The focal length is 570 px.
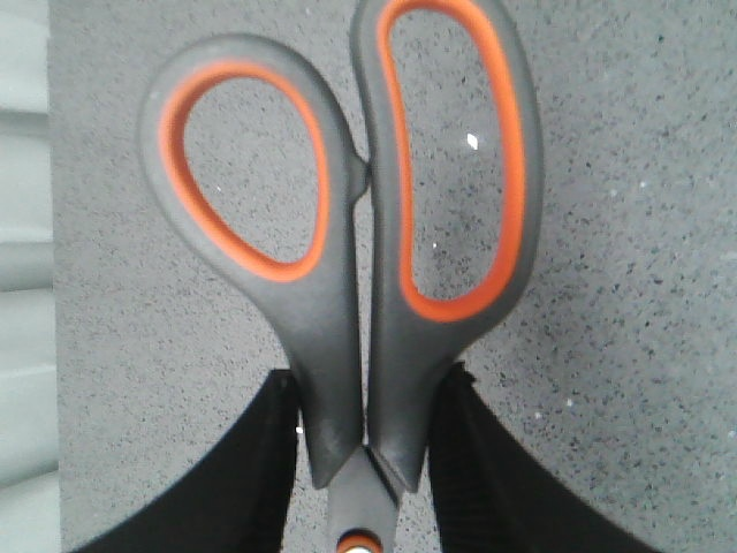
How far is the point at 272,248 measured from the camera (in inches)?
15.14

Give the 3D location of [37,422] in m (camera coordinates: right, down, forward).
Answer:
(-0.277, 0.141, 0.478)

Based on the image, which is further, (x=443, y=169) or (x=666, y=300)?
(x=443, y=169)

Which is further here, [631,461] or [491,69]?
[631,461]

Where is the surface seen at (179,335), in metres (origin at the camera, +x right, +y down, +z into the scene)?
(-0.141, 0.061, 0.424)

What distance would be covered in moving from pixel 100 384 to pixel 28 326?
0.250ft

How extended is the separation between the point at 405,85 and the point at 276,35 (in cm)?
10.7

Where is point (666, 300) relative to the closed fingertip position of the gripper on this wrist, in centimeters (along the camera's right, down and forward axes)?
(14.1, -1.1, 15.5)

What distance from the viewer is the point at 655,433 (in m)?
0.273

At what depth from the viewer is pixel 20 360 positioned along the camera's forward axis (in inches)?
17.98

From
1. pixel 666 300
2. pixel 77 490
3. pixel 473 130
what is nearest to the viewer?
pixel 666 300

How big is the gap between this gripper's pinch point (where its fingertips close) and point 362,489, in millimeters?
17

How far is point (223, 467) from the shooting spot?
78 mm

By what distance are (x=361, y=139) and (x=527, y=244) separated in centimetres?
25.1

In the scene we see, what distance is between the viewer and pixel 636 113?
27.9 centimetres

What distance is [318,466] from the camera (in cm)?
11.9

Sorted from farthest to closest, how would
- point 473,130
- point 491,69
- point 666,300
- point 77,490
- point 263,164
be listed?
1. point 77,490
2. point 263,164
3. point 473,130
4. point 666,300
5. point 491,69

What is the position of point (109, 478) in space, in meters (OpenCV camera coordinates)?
(-0.206, 0.179, 0.455)

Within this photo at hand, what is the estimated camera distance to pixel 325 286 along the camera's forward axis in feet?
0.363

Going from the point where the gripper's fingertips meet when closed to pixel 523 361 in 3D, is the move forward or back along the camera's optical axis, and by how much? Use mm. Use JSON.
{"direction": "forward", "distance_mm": 186}

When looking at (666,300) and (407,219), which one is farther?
(666,300)

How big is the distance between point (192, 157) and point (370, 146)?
1.112 feet

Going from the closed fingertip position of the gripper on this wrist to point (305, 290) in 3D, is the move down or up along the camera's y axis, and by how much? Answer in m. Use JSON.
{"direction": "up", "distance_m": 0.026}

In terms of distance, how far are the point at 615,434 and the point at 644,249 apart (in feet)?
0.301

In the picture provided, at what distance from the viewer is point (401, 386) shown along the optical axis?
11.4cm

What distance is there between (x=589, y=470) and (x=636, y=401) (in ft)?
0.140

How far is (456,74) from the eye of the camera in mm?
323
